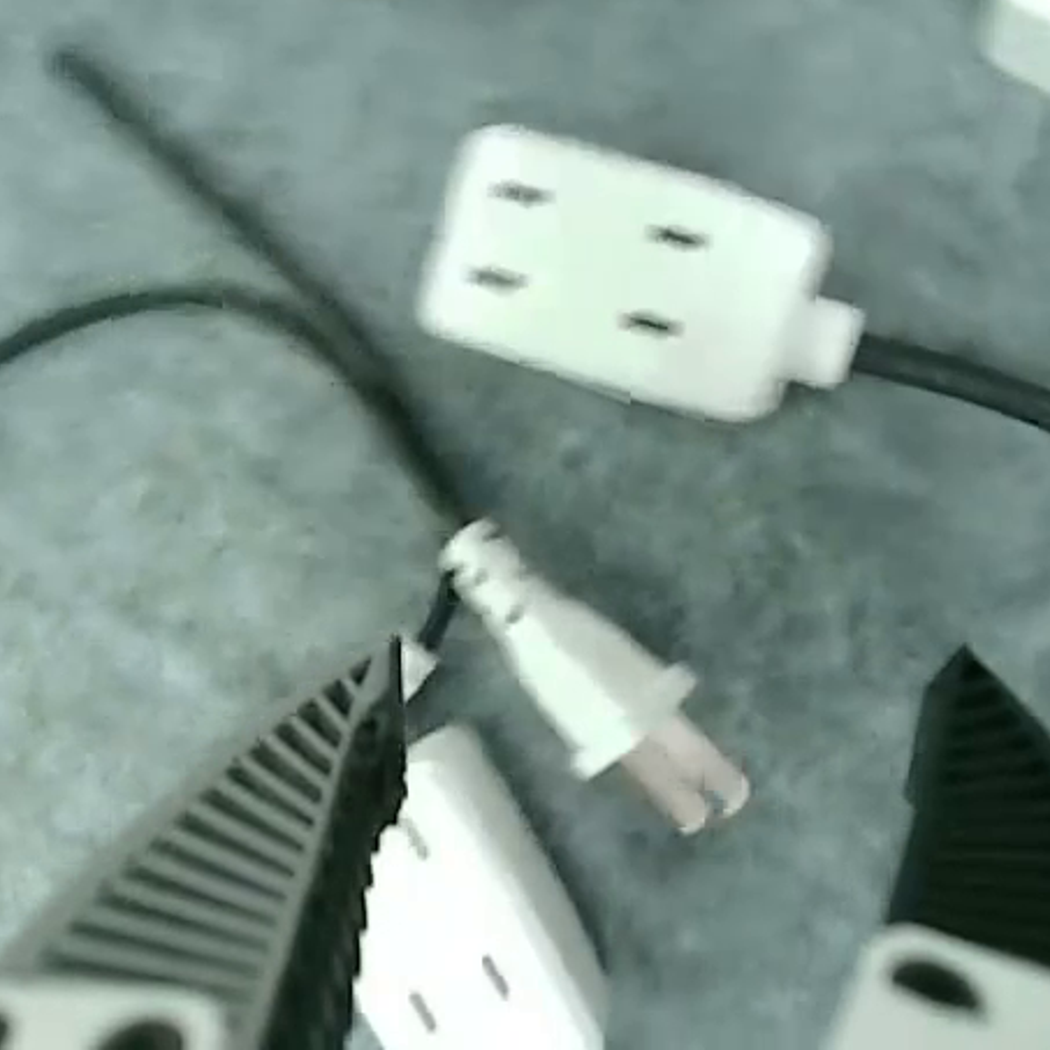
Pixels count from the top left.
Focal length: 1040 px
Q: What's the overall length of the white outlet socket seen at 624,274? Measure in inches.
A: Approximately 2.3 inches
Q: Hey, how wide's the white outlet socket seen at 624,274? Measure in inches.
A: Approximately 1.2 inches
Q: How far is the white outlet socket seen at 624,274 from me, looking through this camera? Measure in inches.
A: Approximately 5.5 inches
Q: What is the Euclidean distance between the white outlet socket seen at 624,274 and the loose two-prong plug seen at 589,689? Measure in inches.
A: Approximately 2.2 inches
